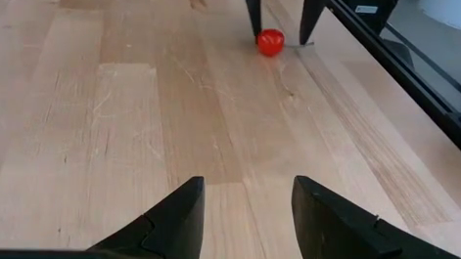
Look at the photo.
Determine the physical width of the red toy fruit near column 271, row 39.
Approximately 0.026 meters.

